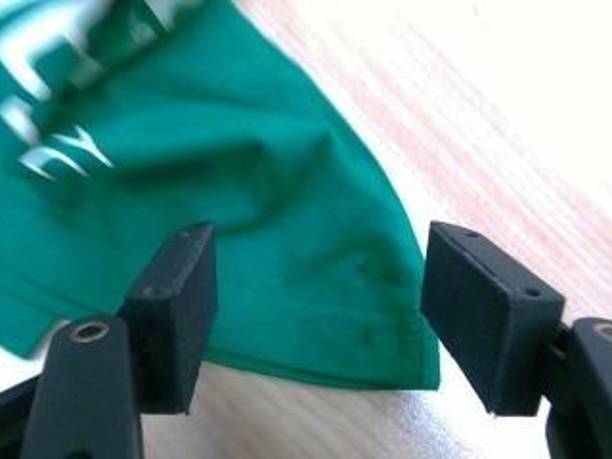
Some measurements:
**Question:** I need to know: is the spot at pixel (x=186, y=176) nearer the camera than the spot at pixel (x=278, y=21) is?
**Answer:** Yes

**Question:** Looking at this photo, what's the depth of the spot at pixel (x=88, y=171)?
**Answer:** Around 12.4 cm.

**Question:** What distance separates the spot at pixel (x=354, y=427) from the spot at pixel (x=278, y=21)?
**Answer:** Around 14.3 cm.

